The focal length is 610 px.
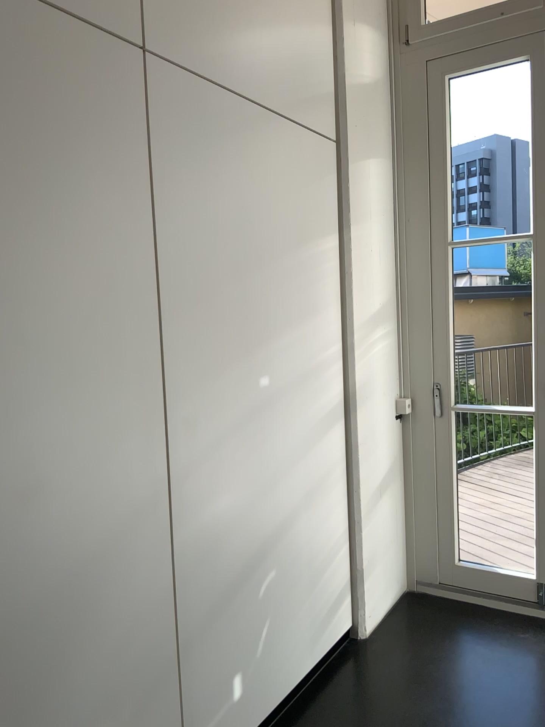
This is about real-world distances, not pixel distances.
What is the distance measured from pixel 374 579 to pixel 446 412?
0.86 metres

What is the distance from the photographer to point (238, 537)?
196 cm

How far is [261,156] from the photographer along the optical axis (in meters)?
2.06

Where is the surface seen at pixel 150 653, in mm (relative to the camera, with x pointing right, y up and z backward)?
(-328, -776, -1611)

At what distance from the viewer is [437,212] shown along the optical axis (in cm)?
289

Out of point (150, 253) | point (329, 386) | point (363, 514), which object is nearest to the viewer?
point (150, 253)

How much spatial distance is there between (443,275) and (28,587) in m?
2.25

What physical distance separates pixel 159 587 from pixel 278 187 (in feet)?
4.50

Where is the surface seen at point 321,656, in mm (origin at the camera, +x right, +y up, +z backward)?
(189, -1180, -2426)

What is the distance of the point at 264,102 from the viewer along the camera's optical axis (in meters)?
2.07

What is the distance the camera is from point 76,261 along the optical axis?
139cm

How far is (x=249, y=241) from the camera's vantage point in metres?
2.00

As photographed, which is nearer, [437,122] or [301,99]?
[301,99]

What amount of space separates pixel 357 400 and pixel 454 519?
2.84 ft

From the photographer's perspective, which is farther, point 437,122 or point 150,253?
point 437,122

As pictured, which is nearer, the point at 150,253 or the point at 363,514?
the point at 150,253

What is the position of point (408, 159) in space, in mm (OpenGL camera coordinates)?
(648, 970, -2904)

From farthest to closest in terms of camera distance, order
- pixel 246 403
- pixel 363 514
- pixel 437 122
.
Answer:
1. pixel 437 122
2. pixel 363 514
3. pixel 246 403

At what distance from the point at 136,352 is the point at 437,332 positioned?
5.86 ft

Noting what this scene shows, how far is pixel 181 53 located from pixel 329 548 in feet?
6.23

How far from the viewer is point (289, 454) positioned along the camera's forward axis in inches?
88.1

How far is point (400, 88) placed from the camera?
2873 millimetres

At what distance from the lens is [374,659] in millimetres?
2494
